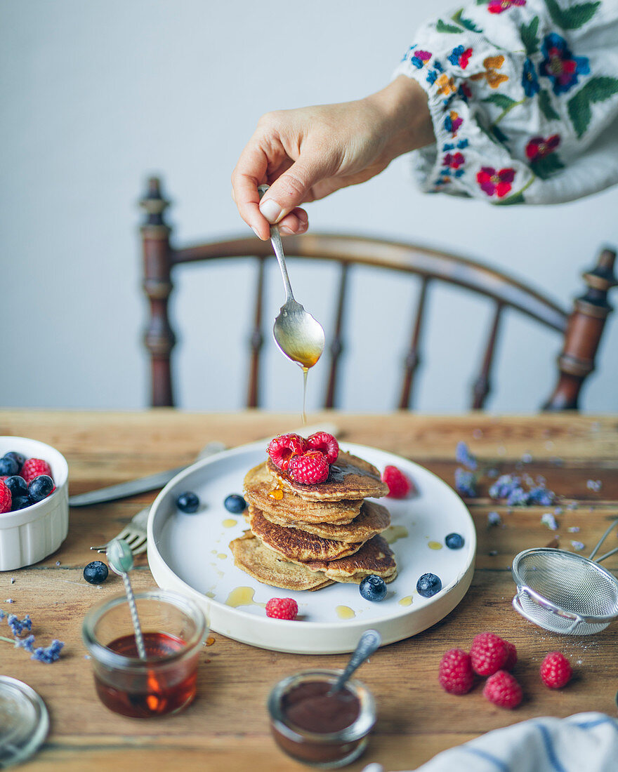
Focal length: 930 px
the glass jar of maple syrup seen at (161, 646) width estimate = 7.0 centimetres
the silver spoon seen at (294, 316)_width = 2.5 centimetres
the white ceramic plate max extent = 21.0 centimetres
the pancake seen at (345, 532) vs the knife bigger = the knife
